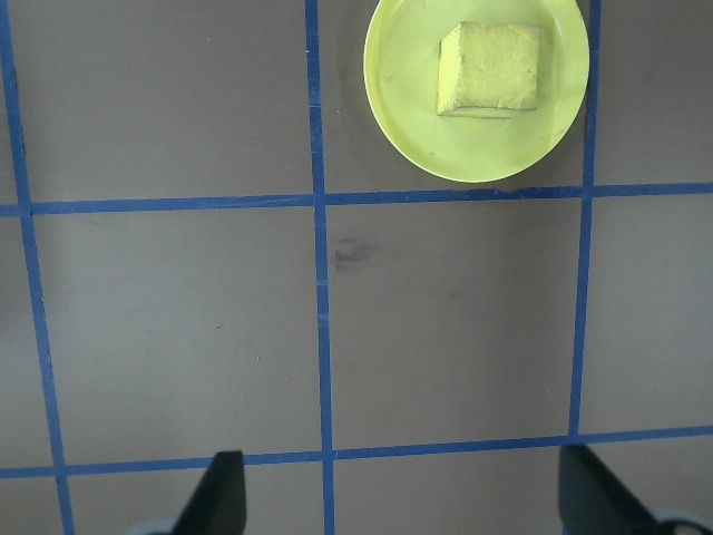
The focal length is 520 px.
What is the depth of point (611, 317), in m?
0.480
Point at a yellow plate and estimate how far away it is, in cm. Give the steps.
Position in the image: (464, 149)
Edges: (367, 91), (584, 91)
Apparent size = 584 - 367 = 217 px
Actual size ~ 17.9 cm
Depth = focal length * actual size / apparent size = 520 * 17.9 / 217 = 42.9 cm
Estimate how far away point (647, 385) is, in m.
0.496
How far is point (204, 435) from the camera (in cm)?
47.2
